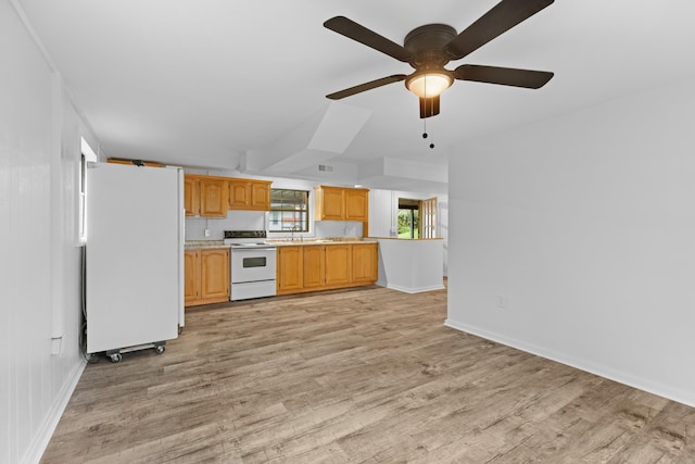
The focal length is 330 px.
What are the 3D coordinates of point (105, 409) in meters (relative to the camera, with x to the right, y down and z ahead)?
(-1.62, 1.19, 2.24)

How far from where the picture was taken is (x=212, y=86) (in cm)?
270

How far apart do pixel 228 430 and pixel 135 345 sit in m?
1.61

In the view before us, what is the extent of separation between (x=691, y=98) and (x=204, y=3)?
3318mm

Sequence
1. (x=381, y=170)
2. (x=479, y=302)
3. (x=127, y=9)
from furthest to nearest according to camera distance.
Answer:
(x=381, y=170) → (x=479, y=302) → (x=127, y=9)

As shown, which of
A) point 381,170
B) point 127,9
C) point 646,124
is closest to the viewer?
point 127,9

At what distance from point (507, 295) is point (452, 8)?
2880 mm

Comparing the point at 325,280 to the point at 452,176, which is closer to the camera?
the point at 452,176

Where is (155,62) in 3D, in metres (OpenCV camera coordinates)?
(-1.32, -1.17, 2.30)

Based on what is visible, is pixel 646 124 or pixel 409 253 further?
pixel 409 253

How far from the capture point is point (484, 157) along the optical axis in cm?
382

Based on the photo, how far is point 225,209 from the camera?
5.70 meters

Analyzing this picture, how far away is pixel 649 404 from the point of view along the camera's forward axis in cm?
236

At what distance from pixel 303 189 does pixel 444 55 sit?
5212 mm

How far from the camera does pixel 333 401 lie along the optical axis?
2.35 m

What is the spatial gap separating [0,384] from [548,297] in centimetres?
387

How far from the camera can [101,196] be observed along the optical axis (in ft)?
9.52

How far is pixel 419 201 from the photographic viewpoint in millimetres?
8852

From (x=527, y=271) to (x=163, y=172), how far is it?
146 inches

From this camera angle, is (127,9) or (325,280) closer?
(127,9)

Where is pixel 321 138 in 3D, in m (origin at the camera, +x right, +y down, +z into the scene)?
(-0.26, -0.96, 3.45)

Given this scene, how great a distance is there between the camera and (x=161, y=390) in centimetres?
249

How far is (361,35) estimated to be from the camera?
152cm
